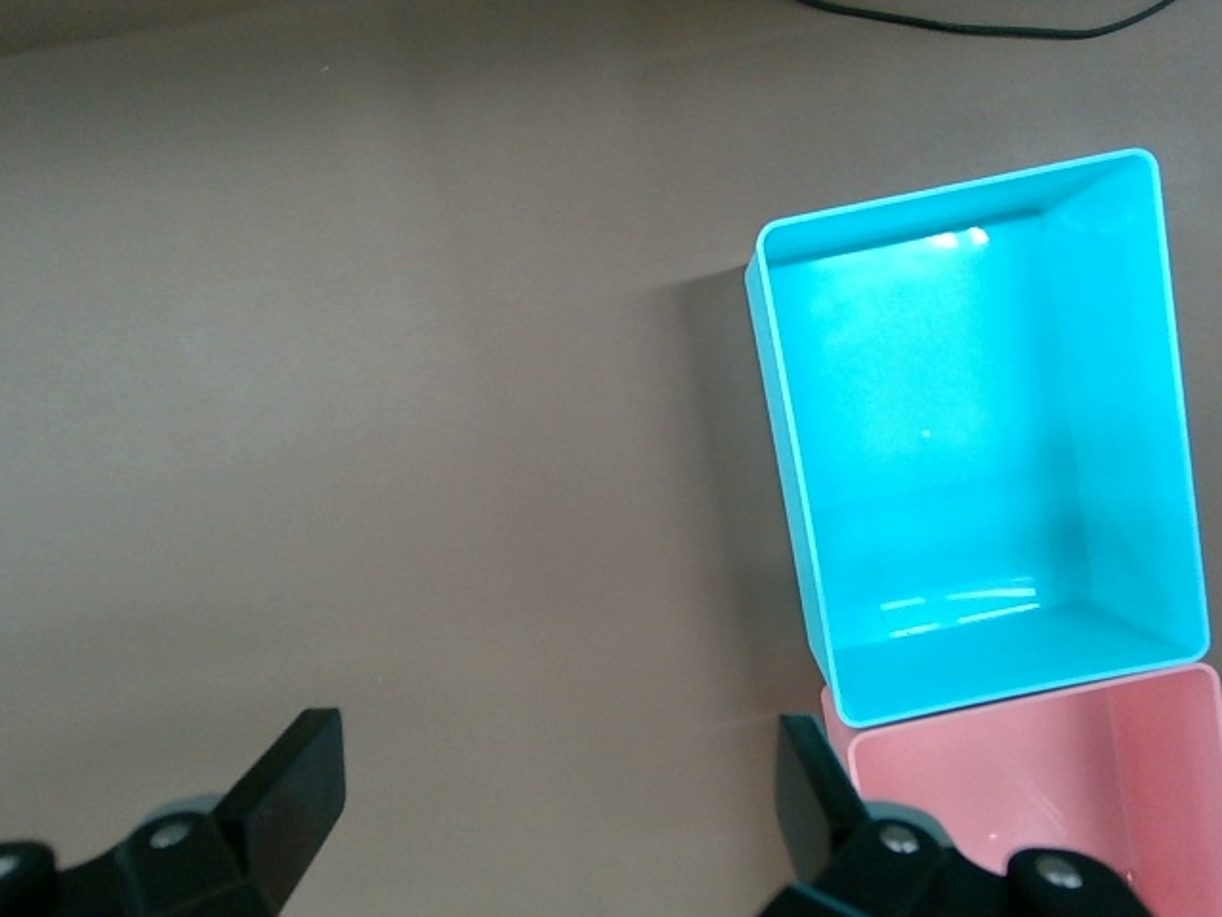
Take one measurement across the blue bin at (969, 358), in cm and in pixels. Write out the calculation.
Actual span: about 32.2 cm
Edge pixels: (945, 188), (1033, 691)
Apparent span = sqrt((1033 - 945)^2 + (691 - 188)^2) = 511 px
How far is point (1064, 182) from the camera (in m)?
0.463
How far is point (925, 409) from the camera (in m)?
0.549
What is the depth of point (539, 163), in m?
0.528
